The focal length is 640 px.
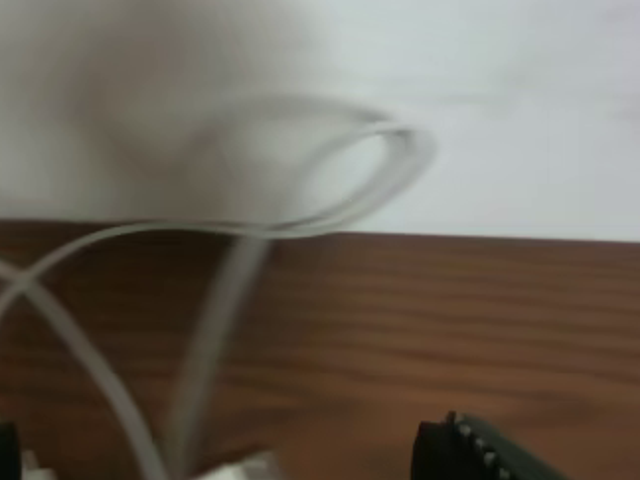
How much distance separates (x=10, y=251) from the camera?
0.21 meters

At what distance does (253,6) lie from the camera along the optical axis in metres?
0.15

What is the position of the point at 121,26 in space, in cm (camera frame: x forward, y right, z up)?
(14.6, -4.7, 5.1)

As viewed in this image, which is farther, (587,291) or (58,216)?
(587,291)

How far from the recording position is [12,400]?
192 mm

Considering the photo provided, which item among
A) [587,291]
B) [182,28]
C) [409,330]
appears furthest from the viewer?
[587,291]

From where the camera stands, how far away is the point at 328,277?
243mm

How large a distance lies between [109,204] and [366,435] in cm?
11.8

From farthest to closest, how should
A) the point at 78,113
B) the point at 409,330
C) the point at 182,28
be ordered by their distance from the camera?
the point at 409,330
the point at 78,113
the point at 182,28

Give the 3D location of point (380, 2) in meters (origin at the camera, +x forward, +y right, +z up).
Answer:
(0.150, 0.013, 0.055)

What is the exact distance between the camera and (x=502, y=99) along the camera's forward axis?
18.7cm

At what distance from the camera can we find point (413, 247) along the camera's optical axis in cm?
25.9

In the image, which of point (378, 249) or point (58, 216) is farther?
point (378, 249)

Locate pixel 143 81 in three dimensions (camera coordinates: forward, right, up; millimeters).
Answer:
(165, -47, 42)

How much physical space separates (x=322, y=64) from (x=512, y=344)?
0.14m

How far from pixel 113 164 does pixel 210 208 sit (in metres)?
0.04

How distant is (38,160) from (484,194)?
0.15 meters

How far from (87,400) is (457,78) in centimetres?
14.7

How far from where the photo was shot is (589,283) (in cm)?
27.4

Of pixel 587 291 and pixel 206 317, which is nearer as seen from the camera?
pixel 206 317

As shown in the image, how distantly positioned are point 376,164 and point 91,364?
0.11 meters

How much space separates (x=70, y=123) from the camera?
0.580ft

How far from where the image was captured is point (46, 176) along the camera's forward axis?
199mm
